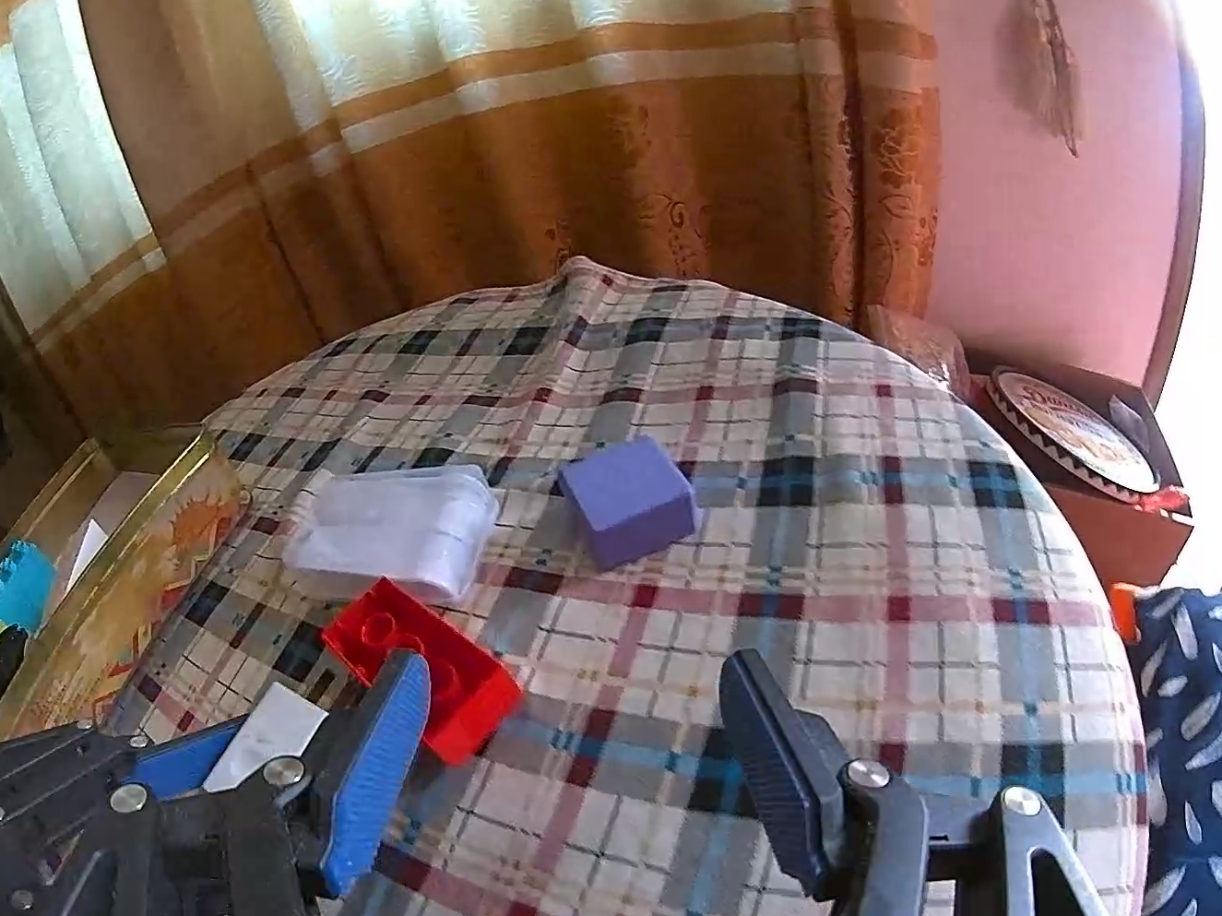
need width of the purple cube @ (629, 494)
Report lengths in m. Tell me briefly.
Maybe 0.039 m.
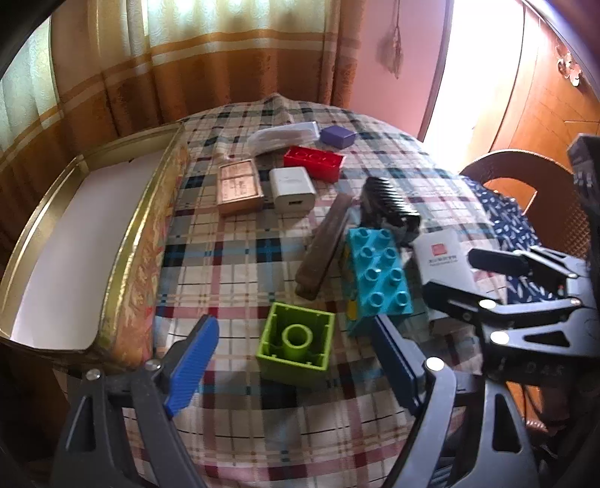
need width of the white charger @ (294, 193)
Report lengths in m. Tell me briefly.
Maybe 0.038 m.
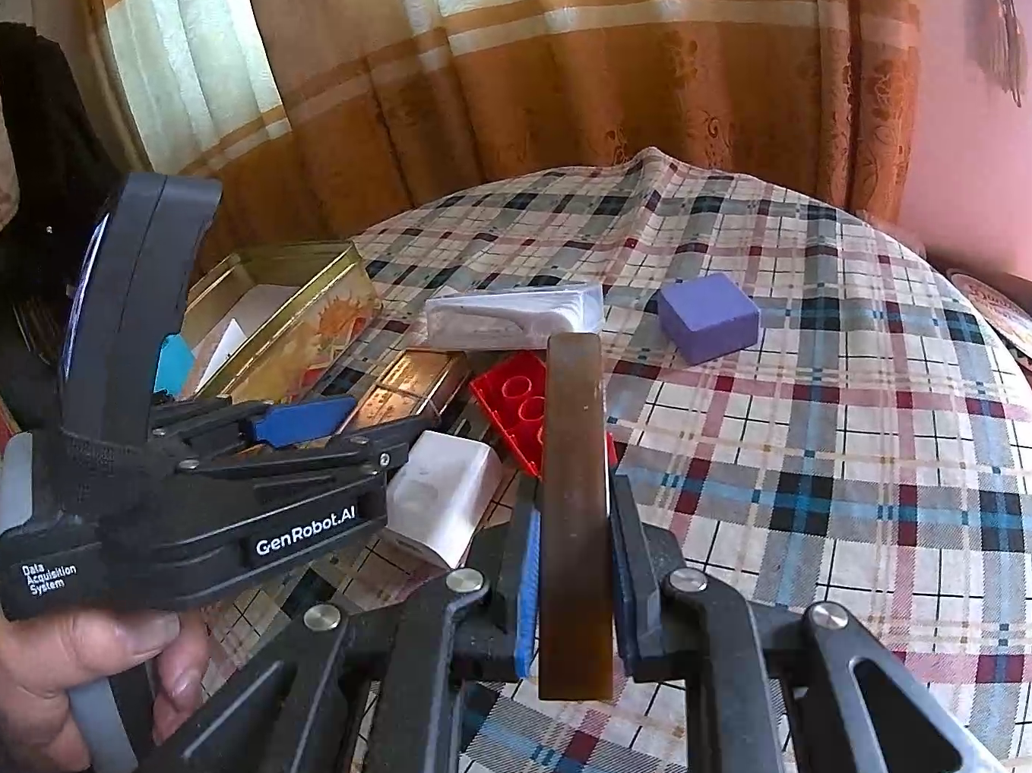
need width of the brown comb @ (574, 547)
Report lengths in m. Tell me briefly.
Maybe 0.015 m.
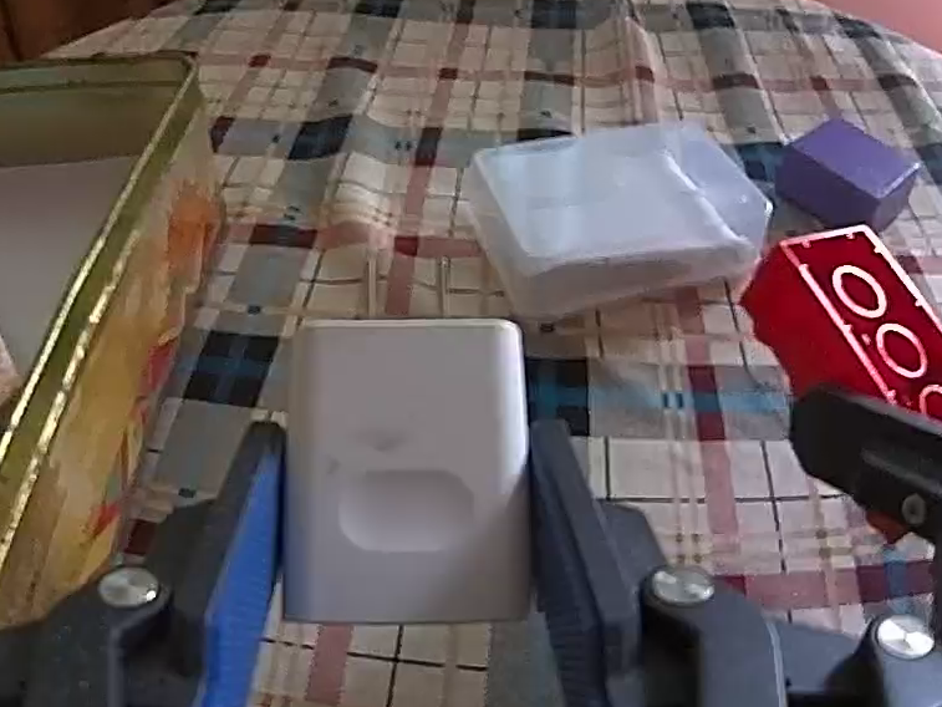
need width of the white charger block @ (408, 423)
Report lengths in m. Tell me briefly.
Maybe 0.035 m.
